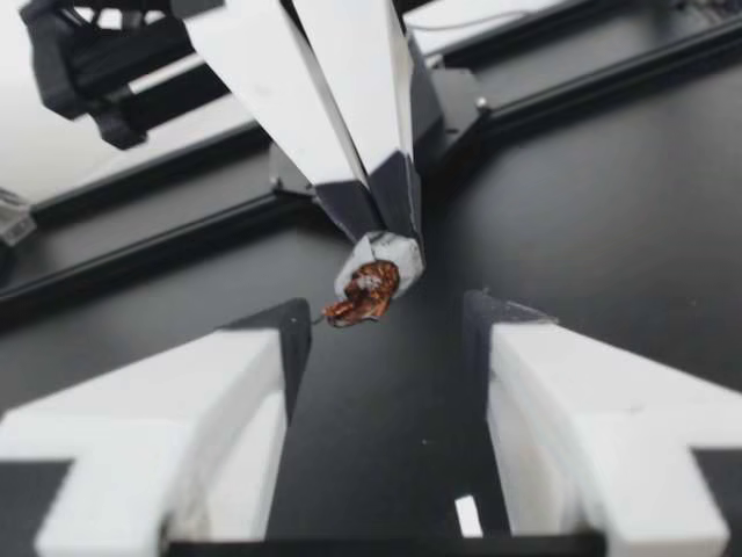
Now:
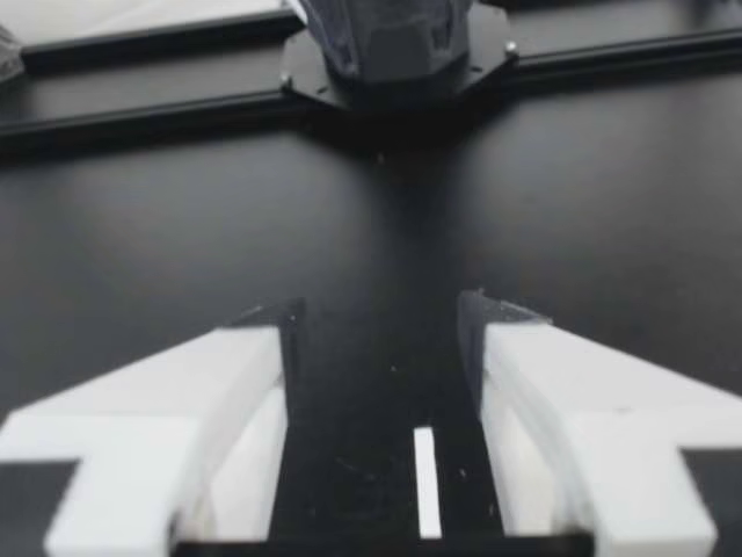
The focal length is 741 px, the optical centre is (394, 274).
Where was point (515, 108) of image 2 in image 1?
[499, 159]
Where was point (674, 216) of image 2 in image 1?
[674, 229]
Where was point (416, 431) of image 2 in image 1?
[457, 502]
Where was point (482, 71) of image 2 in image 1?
[459, 131]
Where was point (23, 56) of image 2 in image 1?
[33, 214]
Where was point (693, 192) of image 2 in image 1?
[689, 201]
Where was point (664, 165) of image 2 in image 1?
[655, 181]
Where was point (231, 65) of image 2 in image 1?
[224, 179]
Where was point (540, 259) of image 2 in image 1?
[550, 301]
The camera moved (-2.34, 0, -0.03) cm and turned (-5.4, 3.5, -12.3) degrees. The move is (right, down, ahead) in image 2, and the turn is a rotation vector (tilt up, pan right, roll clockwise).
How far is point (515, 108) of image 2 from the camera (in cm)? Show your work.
Same point in image 1: (499, 159)
Lens distortion: small
With the camera's turn undone = (499, 159) rotated by (5.4, -3.5, 12.3) degrees = (485, 109)
Shift in x = 485 − 515 = -30 px
Pixels from centre = 485 − 394 = 91 px
Depth = (focal length × move right − pixels from centre × move ahead) / shift = (741 × (-2.34) − 91 × (-0.03)) / (-30) = (-1733.94 − (-2.73)) / (-30) = -1731.21 / (-30) = 57.7 cm
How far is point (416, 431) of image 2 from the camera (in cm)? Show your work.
Same point in image 1: (457, 502)
Lens distortion: small
With the camera's turn undone = (457, 502) rotated by (5.4, -3.5, 12.3) degrees = (370, 431)
Shift in x = 370 − 416 = -46 px
Pixels from centre = 370 − 394 = -24 px
Depth = (focal length × move right − pixels from centre × move ahead) / shift = (741 × (-2.34) − (-24) × (-0.03)) / (-46) = (-1733.94 − 0.72) / (-46) = -1734.66 / (-46) = 37.7 cm
